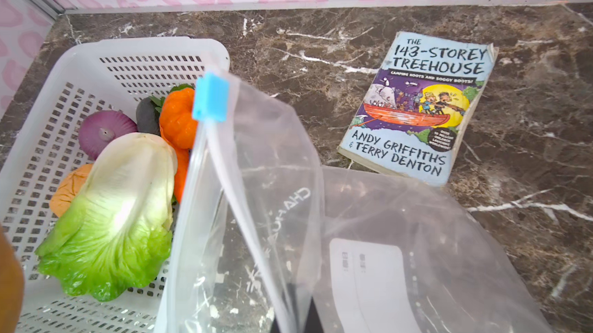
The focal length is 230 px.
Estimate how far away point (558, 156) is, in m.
0.281
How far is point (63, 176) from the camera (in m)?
0.326
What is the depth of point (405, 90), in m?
0.312
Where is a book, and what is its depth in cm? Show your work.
Pixel: (405, 130)
Opposite edges: (388, 173), (443, 39)
Apparent span = √((443 − 388)² + (173 − 39)²) = 145 px
Real span ≈ 20.0 cm
Distance from the camera = focal length × real span / apparent span = 230 × 20.0 / 145 = 31.7 cm
